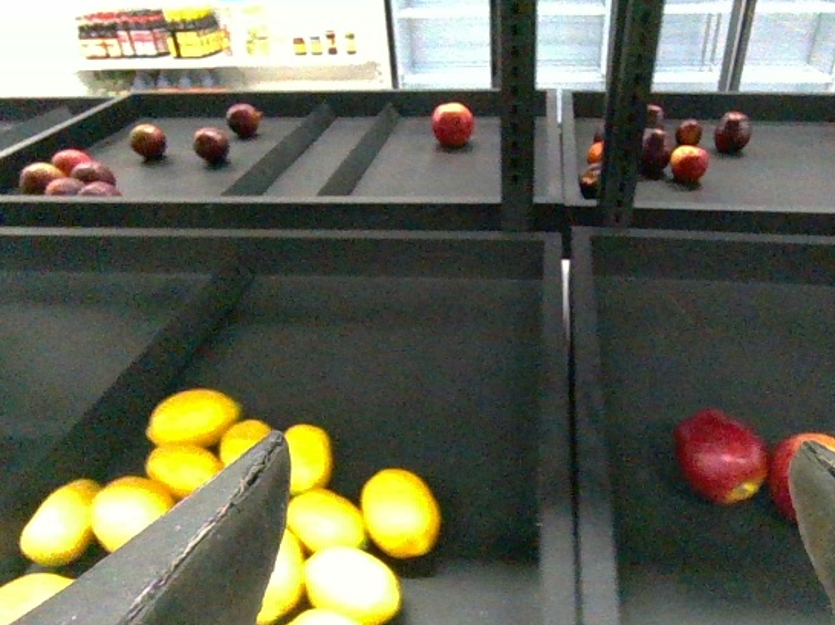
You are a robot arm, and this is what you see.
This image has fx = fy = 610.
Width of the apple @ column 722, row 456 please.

About 76 mm.

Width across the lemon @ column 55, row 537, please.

About 56 mm.

